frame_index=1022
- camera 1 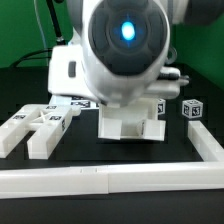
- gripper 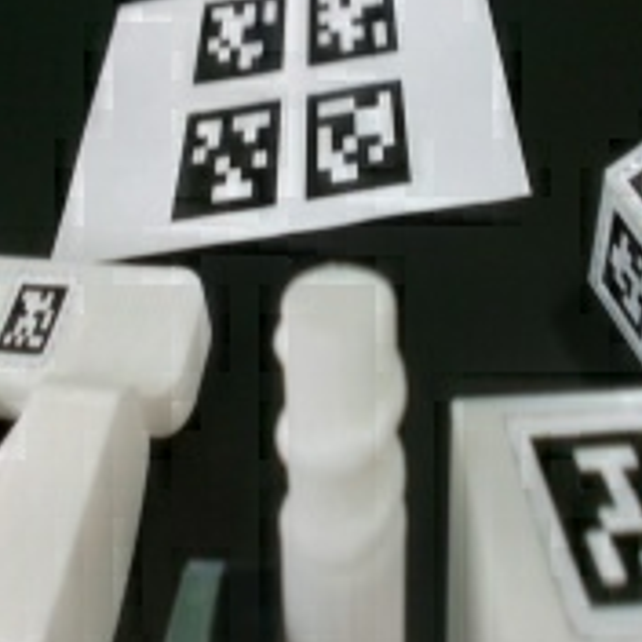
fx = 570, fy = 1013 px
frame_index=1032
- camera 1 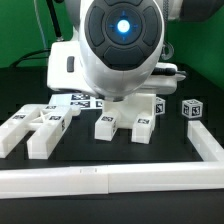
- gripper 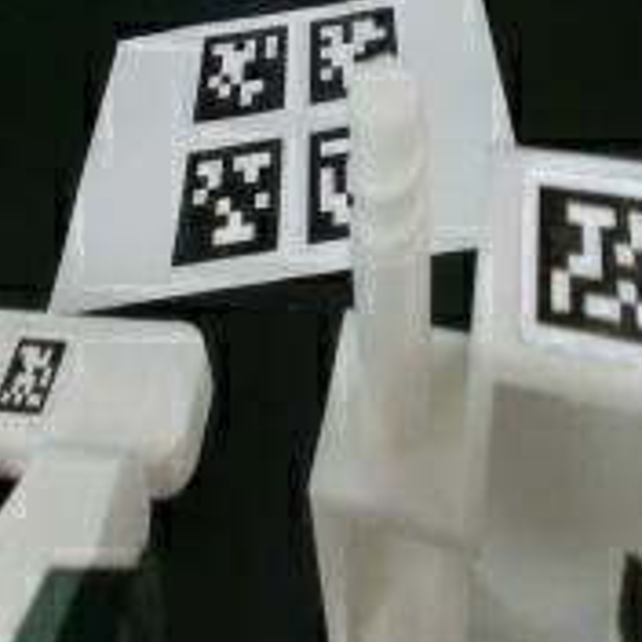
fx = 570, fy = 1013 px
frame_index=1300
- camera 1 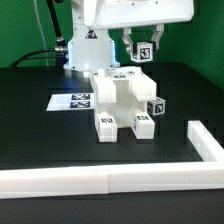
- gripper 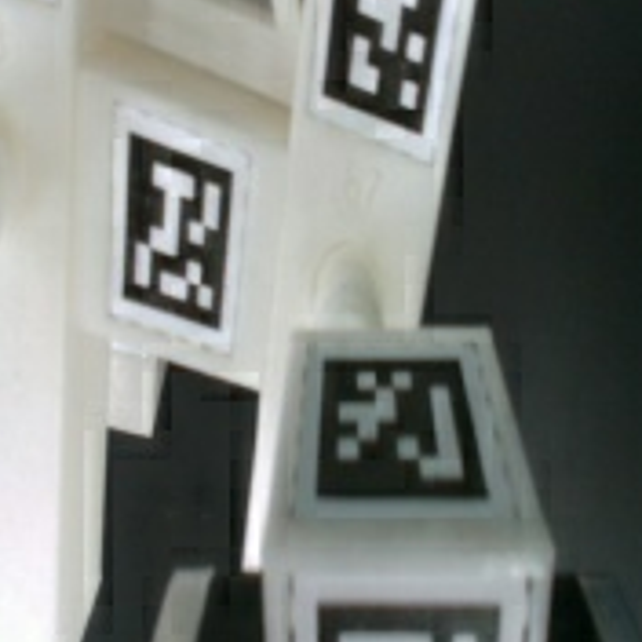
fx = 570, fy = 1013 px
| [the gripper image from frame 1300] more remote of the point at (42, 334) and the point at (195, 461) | The point at (195, 461). |
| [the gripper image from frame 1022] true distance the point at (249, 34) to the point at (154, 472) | 6.6 inches. |
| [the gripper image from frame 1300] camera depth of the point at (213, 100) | 4.6 inches. |
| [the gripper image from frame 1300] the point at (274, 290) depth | 4.8 inches. |
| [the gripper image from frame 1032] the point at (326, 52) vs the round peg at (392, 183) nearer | The round peg at (392, 183). |
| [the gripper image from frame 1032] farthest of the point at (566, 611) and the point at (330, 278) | The point at (330, 278). |
